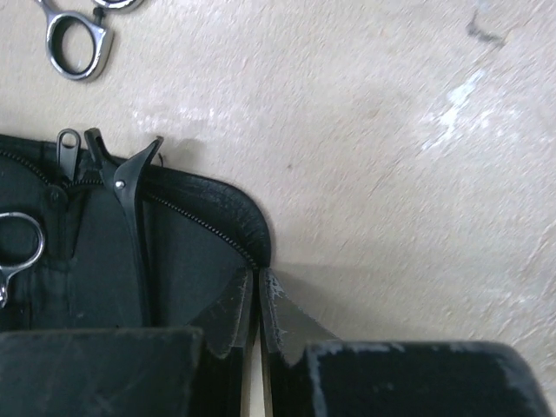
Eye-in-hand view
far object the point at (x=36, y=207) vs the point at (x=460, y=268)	The point at (x=36, y=207).
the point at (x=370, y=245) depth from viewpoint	0.143 m.
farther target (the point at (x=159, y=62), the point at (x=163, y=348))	The point at (x=159, y=62).
